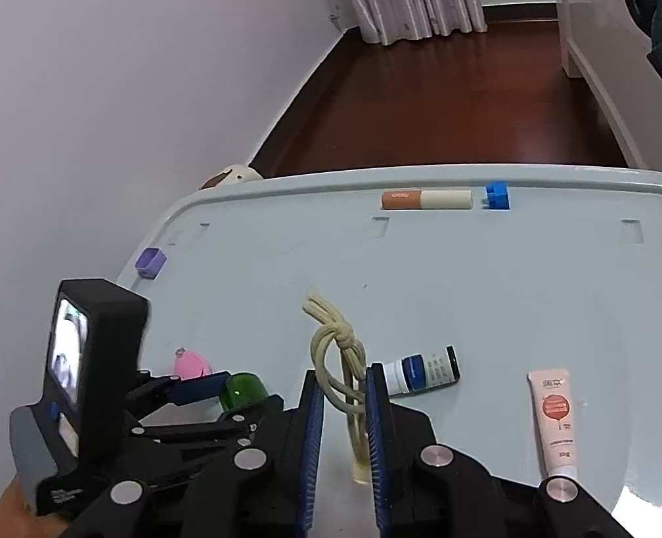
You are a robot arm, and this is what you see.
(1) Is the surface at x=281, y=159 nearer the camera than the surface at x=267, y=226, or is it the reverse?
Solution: The surface at x=267, y=226.
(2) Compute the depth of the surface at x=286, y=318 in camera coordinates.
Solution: 13.4 inches.
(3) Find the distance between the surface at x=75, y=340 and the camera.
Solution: 6.1 inches.
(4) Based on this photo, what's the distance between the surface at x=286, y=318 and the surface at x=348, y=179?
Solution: 6.7 inches.
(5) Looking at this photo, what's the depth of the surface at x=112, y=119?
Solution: 27.8 inches.
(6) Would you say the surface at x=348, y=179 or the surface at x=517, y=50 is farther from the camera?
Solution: The surface at x=517, y=50.
